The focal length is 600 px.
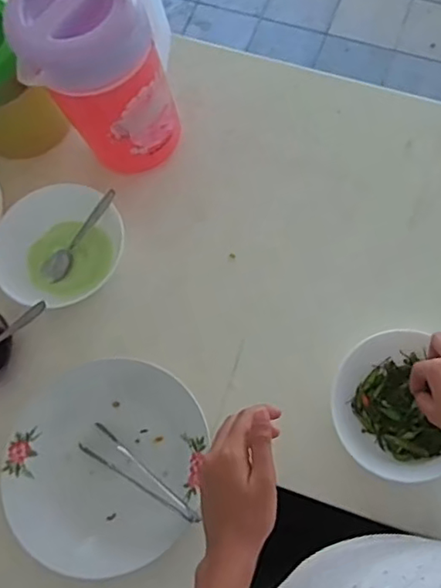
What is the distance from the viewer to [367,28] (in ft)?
5.344

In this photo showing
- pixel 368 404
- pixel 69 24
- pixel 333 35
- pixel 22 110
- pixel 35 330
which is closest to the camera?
pixel 69 24

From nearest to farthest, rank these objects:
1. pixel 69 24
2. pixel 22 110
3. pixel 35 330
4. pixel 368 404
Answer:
pixel 69 24 < pixel 368 404 < pixel 35 330 < pixel 22 110

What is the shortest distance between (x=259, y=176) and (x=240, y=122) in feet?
0.267

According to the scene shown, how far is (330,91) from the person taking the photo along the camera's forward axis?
2.476 ft

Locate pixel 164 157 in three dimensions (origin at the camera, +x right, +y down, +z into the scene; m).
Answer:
(-0.065, -0.166, 0.724)

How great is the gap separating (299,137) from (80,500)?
48.1 centimetres

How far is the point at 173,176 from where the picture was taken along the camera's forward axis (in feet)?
2.364

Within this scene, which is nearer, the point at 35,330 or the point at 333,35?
the point at 35,330

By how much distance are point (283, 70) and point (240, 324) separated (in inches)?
13.83

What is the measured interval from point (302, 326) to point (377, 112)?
11.70 inches

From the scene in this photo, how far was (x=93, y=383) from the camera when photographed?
66.4cm

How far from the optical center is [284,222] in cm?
70.8

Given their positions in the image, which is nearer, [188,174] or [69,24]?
[69,24]

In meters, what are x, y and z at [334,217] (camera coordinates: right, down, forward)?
(0.139, -0.093, 0.699)

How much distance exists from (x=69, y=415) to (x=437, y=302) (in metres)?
0.414

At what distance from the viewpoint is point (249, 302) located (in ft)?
2.247

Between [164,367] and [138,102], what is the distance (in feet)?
0.927

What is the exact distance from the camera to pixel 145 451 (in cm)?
63.9

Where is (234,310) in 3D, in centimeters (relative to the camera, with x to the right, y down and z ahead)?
(1.9, 1.8, 68.2)

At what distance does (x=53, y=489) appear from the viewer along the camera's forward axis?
634 millimetres

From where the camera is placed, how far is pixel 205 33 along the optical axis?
169.9 centimetres

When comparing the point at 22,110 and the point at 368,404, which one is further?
the point at 22,110
